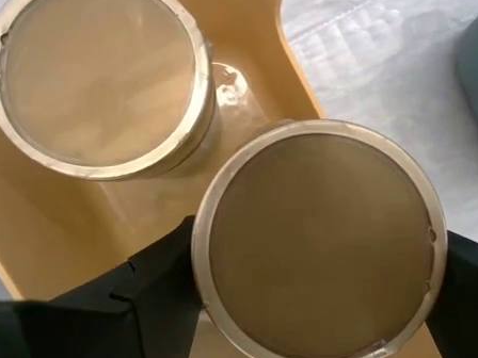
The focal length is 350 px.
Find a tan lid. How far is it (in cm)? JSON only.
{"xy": [319, 234], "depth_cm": 7.2}
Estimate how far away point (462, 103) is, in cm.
22.7
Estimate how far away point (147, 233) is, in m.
0.195
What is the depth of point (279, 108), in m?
0.199
